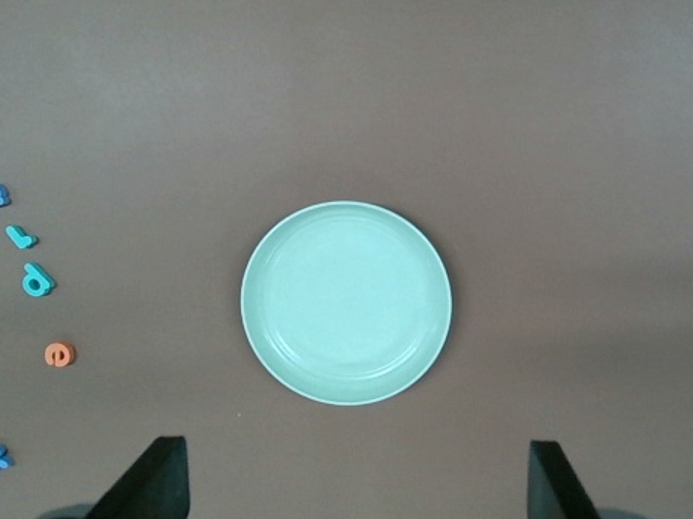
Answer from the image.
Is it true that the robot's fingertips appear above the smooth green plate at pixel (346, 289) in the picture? No
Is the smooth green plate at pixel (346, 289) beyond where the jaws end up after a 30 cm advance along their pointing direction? Yes
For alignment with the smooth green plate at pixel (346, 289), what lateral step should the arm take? Left by 39 mm
